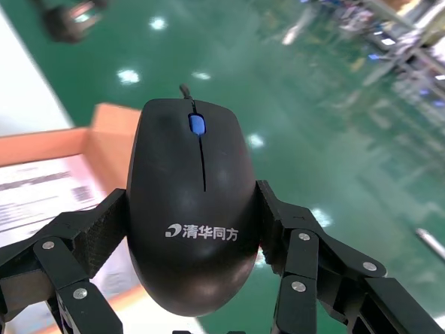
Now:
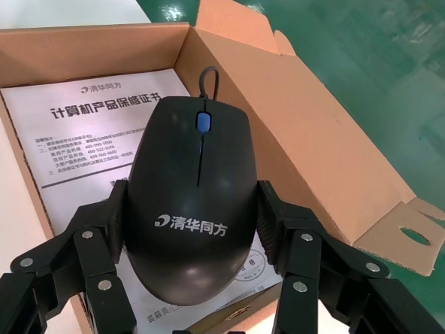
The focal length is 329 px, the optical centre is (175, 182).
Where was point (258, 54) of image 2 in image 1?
hidden
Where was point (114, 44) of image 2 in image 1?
[35, 143]
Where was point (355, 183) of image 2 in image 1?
hidden
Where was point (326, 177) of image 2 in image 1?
hidden
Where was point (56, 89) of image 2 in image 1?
out of view
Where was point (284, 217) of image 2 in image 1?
on the gripper
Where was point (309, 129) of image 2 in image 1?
hidden
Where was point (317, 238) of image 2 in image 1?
on the gripper
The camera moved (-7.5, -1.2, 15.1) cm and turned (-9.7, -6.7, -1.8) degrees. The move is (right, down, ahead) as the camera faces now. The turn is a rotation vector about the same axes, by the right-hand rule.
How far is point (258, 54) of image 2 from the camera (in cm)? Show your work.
Same point in image 1: hidden, so can't triangulate
Estimated depth ~ 35.1 cm
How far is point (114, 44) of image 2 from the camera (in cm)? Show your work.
Same point in image 1: (35, 143)
Lens distortion: small
Corrected for the turn = (35, 143) rotated by (9.7, 6.7, 1.8) degrees = (77, 84)
Disparity in y = 84 - 44 = 40 px
Pixels from centre = 84 - 182 = -98 px
Depth = (focal length * move down - pixels from centre * move ahead) / disparity = (329 * (-1.2) - (-98) * 15.1) / 40 = (-394.8 - (-1479.8)) / 40 = 1085 / 40 = 27.1 cm
